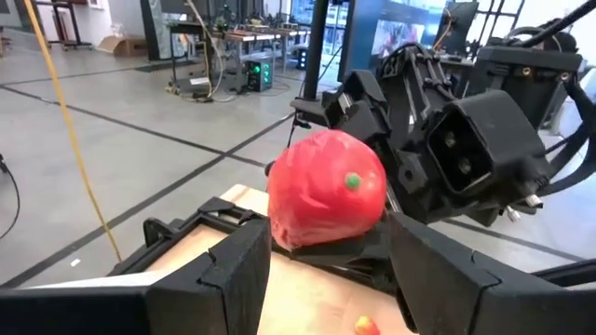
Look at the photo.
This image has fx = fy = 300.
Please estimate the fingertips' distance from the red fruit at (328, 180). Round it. approx. 0.02 m
